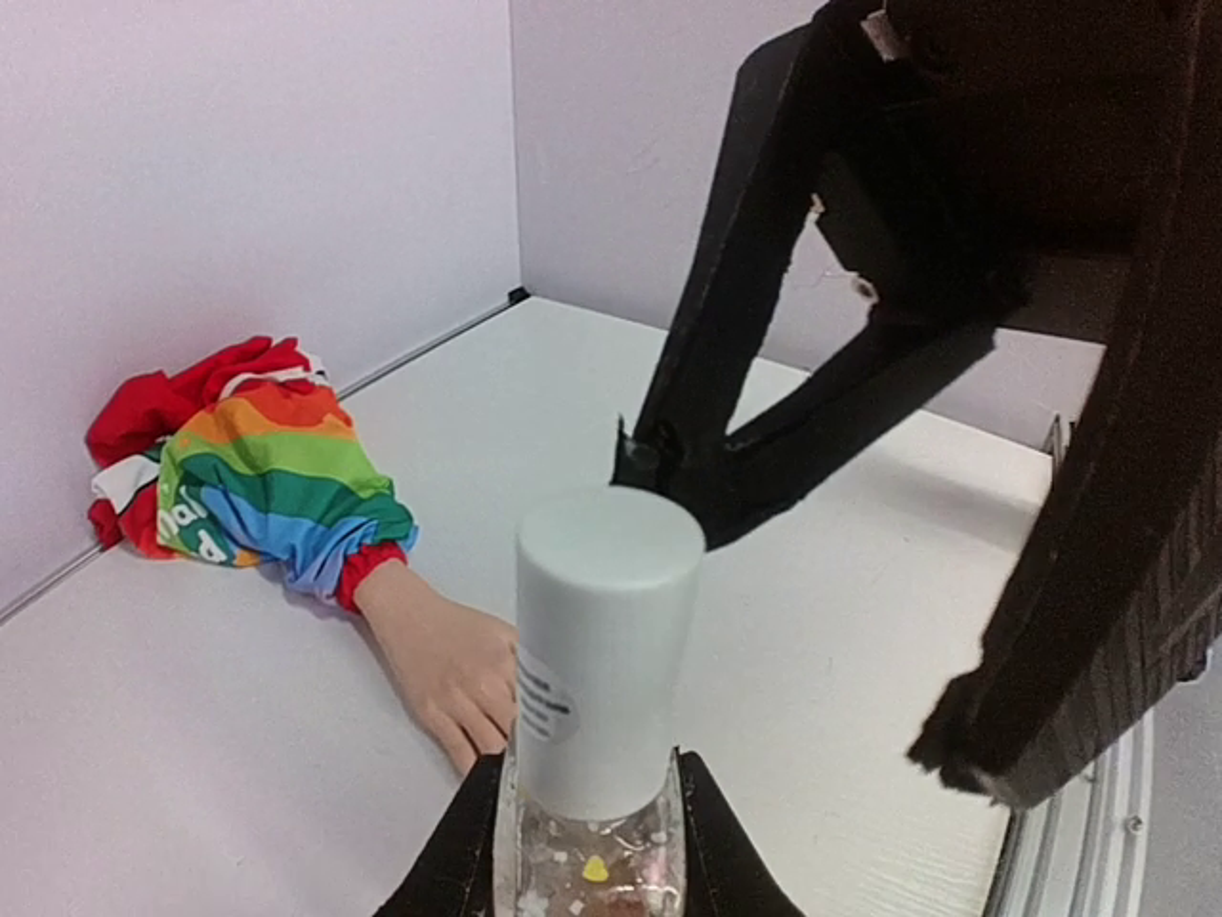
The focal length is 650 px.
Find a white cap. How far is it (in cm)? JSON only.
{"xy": [608, 554], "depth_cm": 5.7}
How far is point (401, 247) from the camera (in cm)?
74.3
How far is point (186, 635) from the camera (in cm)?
40.9
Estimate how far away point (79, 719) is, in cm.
33.6
